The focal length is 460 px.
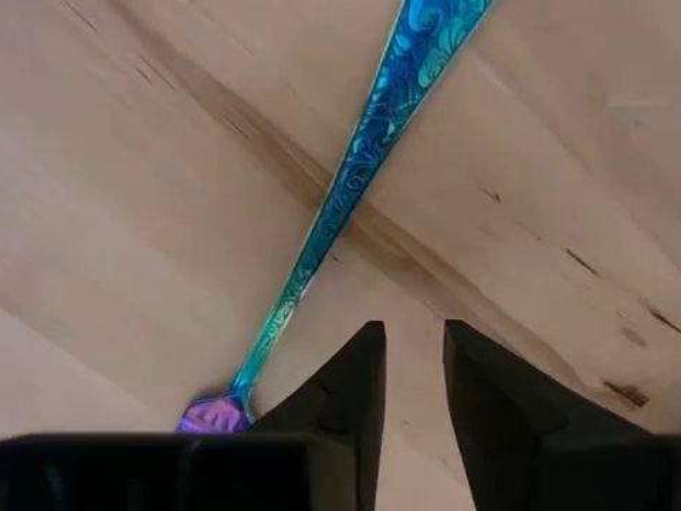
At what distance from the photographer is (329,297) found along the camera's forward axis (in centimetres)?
12.8

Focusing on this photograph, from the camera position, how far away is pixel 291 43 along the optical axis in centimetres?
10.7

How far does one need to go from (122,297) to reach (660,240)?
5.79 inches

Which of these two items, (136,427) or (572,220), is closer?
(572,220)

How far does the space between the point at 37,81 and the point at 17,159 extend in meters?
0.021

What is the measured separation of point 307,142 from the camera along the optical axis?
0.114 meters

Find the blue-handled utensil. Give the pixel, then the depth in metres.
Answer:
[349,179], 0.114 metres

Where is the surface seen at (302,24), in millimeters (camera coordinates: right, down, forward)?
(-8, -52, 105)

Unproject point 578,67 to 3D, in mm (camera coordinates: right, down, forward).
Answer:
(54, -43, 101)

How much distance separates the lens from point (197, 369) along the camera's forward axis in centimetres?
14.1

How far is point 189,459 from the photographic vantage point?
3.5cm

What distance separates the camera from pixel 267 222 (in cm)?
12.2

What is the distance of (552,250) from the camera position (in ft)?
0.381

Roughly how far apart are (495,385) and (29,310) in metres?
0.135

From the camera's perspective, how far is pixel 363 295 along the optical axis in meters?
0.127

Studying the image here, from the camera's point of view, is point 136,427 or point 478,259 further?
point 136,427

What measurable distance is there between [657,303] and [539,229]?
4.0cm
